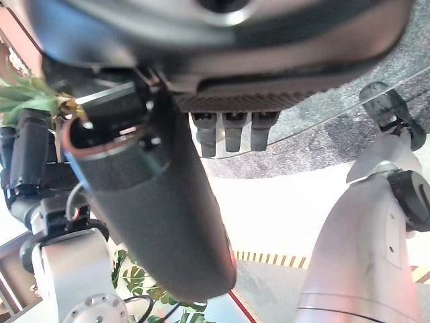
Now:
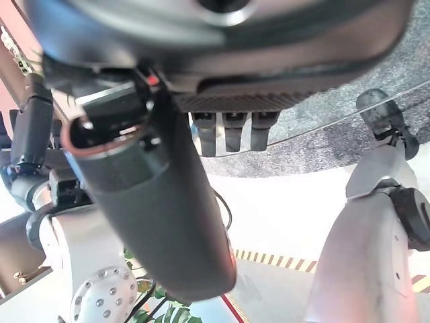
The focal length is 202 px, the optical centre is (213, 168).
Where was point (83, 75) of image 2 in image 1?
on the gripper
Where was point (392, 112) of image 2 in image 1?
[396, 104]
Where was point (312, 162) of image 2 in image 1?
[319, 159]
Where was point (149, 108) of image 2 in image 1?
on the gripper
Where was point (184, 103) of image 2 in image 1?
on the gripper
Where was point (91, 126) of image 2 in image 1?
on the gripper
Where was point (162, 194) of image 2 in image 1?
on the gripper
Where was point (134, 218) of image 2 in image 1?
on the gripper
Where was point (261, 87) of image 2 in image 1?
on the gripper
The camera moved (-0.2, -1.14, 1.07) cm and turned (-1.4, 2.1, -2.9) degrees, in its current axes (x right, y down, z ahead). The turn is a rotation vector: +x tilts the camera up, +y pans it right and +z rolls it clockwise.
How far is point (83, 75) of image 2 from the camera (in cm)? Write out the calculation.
Match in image 1: it moves with the camera, so can't triangulate
Depth by eye ≈ 5.6 cm
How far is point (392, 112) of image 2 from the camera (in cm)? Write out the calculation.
Match in image 1: (396, 104)
Lens distortion: small
With the camera's turn undone = (396, 104) rotated by (1.4, -2.1, 2.9) degrees = (387, 110)
Disparity in x = 387 - 392 = -5 px, too small to triangulate
Depth by eye ≈ 51.2 cm
